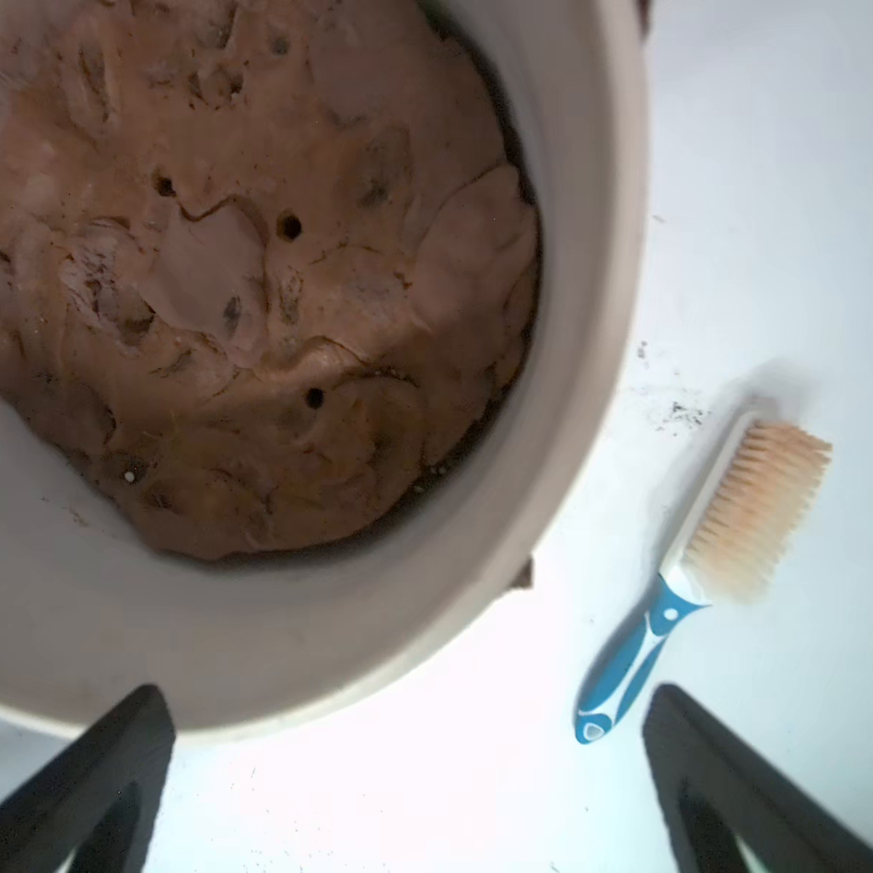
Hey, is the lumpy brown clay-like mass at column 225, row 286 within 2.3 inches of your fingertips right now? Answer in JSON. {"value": false}
